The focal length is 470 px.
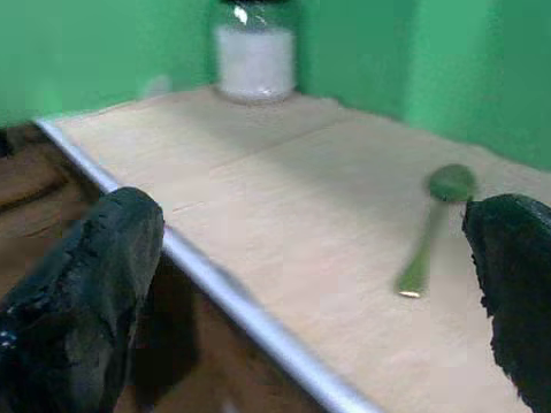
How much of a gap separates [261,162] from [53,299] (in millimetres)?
426

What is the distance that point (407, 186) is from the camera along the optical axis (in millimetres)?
434

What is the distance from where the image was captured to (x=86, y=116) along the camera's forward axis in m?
0.61

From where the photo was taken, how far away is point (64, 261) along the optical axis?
0.231 ft

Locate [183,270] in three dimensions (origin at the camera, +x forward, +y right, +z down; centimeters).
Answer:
(35.9, -7.0, 4.9)

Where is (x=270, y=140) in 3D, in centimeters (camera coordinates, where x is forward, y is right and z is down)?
(53.5, -0.5, -7.6)

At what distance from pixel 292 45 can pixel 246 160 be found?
0.745 ft

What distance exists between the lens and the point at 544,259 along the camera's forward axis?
0.07m

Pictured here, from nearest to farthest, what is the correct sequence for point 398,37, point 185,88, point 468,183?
point 468,183
point 398,37
point 185,88

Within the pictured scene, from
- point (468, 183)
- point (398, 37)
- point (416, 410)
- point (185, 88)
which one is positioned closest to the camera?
point (416, 410)

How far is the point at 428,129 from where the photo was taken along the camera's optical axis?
54.1 centimetres

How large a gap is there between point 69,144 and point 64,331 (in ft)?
1.73

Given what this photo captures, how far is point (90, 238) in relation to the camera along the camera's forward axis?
76mm

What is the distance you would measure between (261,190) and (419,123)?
233 mm

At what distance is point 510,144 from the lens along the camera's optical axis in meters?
0.47

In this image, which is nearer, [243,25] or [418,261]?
[418,261]

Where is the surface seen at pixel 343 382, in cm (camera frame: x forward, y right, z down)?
(25.9, 3.7, 9.5)

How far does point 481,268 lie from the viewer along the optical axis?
0.10 m

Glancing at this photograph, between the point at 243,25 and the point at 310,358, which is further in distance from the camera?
the point at 243,25

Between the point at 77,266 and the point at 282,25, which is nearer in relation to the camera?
the point at 77,266

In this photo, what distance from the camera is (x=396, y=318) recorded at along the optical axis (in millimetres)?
294

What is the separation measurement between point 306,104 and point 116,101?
10.34 inches

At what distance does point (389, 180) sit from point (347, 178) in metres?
0.04
